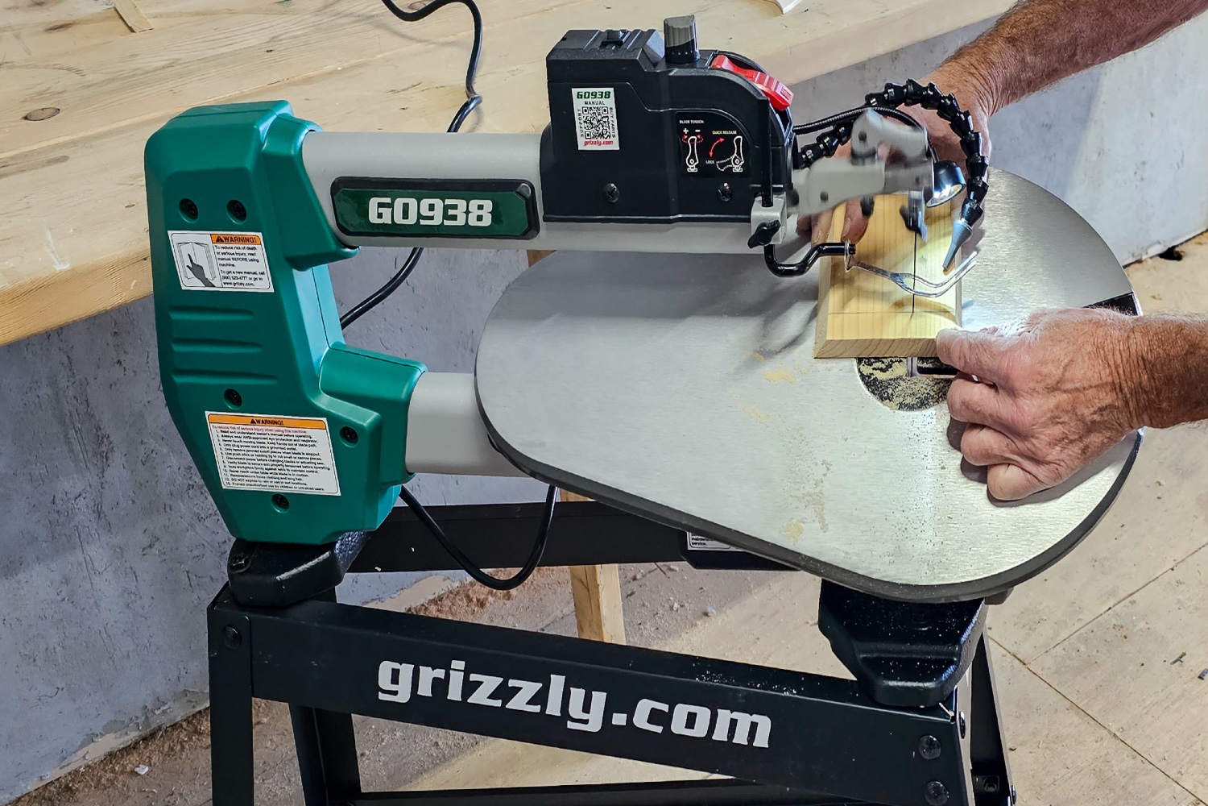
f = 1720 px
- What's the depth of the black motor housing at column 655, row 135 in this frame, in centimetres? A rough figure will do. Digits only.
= 115
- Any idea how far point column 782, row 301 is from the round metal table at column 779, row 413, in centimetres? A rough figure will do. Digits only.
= 12
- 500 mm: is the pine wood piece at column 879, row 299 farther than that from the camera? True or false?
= true
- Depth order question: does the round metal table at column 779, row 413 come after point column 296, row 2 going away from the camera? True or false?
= false
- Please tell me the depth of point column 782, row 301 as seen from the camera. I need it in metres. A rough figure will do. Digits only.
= 1.27
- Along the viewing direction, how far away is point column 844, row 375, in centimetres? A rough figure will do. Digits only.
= 120
